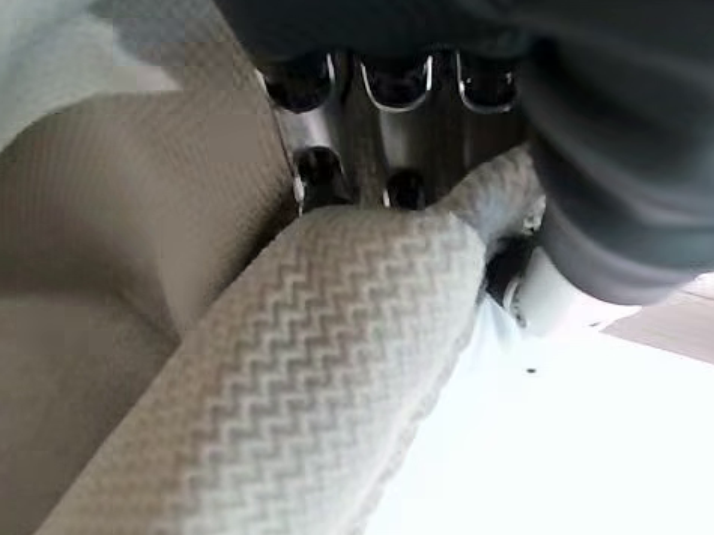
Q: how far away is the spot at (166, 406) from the camera in this shot
No need to be exact. Tell me briefly.
A: Maybe 9 centimeters.
Q: Which is nearer to the camera, would you say: the spot at (663, 238) or the spot at (39, 0)? Answer in a sentence.
A: It's the spot at (663, 238).
Q: Looking at this photo, would you say the spot at (579, 81) is nearer to the camera than the spot at (275, 457)? Yes or no?
A: yes
Q: Along the viewing direction, how far away is the spot at (528, 29)? No need to be exact. Tell me briefly.
A: About 6 centimeters from the camera.
Q: Depth reading at the spot at (657, 143)? No need to be exact. Tell me briefly.
A: Around 6 centimeters.
Q: The spot at (579, 81) and the spot at (39, 0): distance? No need to be exact. Tell me briefly.
A: Straight line: 11 centimeters.
Q: Measure the straight-line distance from the spot at (663, 238) to the spot at (528, 29). No need to be exact. Tell me briefly.
A: Best guess: 4 centimeters.
